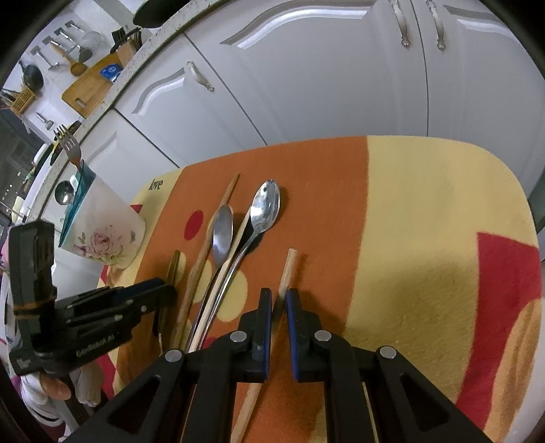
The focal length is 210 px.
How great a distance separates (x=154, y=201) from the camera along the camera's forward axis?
0.984ft

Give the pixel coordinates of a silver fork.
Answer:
[70,145]

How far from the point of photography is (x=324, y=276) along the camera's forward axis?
131 millimetres

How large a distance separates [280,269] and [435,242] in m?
0.11

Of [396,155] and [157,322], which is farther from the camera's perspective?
[157,322]

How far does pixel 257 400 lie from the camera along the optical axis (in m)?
0.11

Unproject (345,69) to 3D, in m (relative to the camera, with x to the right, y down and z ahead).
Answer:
(0.139, -0.339, 0.291)

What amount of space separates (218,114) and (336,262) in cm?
55.6

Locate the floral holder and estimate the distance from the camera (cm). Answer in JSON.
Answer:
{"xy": [106, 235], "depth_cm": 21.0}

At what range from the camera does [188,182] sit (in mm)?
267

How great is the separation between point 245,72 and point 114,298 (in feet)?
1.60

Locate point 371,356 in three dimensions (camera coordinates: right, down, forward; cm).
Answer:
(3.9, 4.6, 6.9)

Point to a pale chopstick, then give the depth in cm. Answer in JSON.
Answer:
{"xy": [288, 269], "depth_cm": 13.6}

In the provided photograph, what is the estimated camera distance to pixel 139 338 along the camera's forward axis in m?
0.19

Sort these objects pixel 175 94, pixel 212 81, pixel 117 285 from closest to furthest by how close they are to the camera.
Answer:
pixel 117 285 → pixel 212 81 → pixel 175 94

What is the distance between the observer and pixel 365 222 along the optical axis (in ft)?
0.44

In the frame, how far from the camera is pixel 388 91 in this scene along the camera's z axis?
29.8 centimetres

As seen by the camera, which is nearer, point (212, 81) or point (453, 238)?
point (453, 238)

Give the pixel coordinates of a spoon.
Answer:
(64, 195)

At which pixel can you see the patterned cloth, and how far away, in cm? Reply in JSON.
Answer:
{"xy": [426, 239], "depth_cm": 10.9}

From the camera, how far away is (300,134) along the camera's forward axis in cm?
50.6

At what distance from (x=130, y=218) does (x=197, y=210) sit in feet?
0.40
